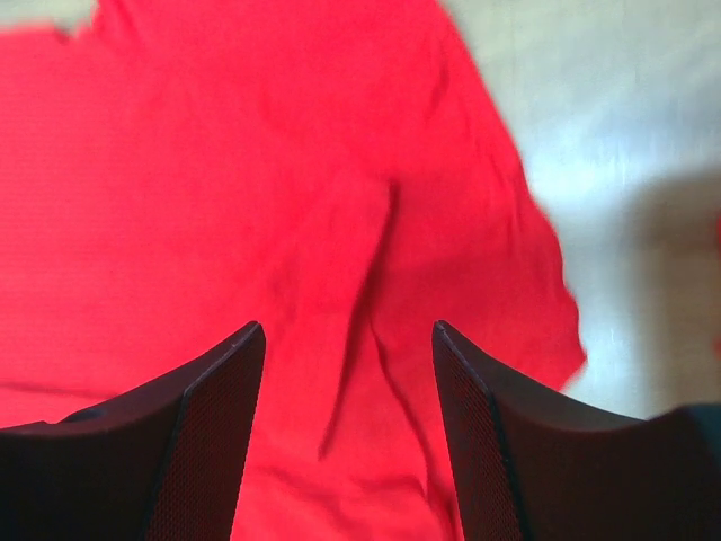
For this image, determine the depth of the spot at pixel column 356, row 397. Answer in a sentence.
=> I'd say 9.5 inches.
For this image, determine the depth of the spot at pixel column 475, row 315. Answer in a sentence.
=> I'd say 8.6 inches.
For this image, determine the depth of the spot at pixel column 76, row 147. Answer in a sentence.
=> I'd say 10.5 inches.
